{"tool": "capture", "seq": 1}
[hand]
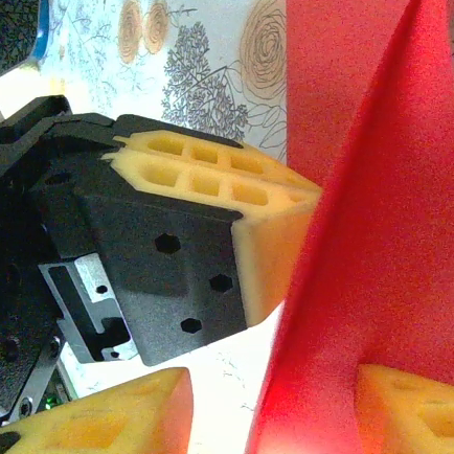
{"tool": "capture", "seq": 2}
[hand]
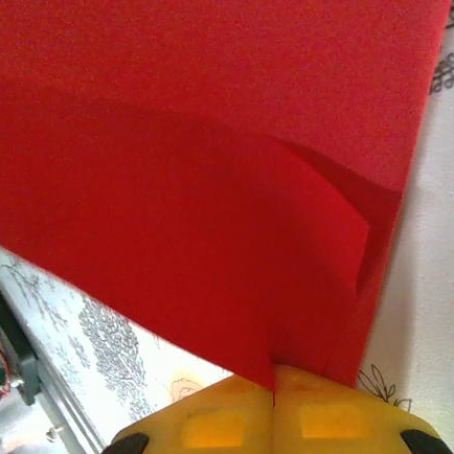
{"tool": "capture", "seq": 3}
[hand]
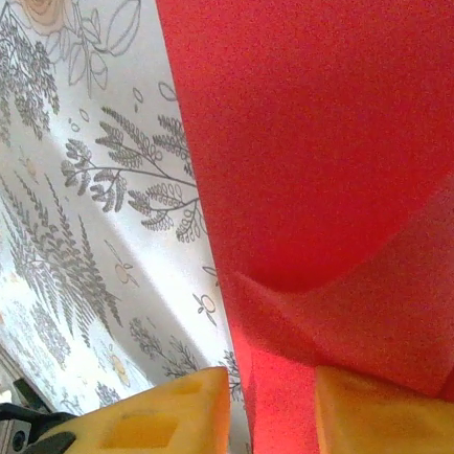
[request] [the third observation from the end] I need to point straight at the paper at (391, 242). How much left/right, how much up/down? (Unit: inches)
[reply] right by 1.1 in and up by 1.1 in
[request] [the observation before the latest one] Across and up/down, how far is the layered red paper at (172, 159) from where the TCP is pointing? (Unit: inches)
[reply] left by 0.8 in and up by 1.9 in
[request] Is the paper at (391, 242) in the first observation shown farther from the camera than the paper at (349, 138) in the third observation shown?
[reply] yes
